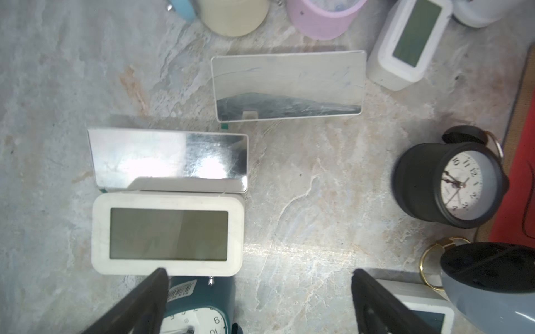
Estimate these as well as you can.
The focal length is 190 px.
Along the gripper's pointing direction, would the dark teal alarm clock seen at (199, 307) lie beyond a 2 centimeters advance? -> Yes
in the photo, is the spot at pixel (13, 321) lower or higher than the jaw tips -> Lower
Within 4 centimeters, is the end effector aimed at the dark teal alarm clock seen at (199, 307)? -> No
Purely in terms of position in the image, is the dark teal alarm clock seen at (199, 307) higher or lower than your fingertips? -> Lower
